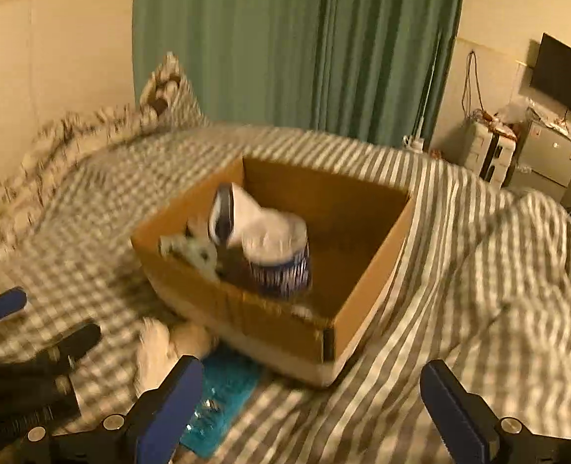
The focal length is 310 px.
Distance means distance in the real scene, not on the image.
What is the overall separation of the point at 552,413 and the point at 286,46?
1.914 metres

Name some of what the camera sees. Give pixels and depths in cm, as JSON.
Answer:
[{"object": "box", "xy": [263, 311], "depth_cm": 19.5}, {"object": "blue packet", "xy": [219, 399], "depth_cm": 22.9}, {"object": "bed", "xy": [363, 439], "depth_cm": 17.3}, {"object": "white plush", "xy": [155, 350], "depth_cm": 24.2}]

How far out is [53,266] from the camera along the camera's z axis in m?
0.273

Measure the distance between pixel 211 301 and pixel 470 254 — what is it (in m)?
0.311

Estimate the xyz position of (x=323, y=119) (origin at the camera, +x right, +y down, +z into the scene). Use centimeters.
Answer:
(28.1, -89.4, 227.4)

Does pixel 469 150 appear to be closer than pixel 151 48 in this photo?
No

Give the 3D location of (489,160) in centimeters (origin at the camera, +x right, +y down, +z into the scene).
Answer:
(114.7, -45.8, 144.4)

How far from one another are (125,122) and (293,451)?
61.3 cm

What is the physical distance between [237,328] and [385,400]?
134 mm

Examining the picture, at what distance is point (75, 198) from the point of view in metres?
0.437

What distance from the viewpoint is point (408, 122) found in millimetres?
2019

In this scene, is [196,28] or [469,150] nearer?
[196,28]

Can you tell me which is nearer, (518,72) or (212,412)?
(212,412)

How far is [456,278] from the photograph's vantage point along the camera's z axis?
1.024 feet

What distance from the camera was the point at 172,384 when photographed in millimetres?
85

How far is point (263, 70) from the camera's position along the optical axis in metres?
1.444

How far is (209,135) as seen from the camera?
67.0cm

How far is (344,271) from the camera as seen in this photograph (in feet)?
1.143
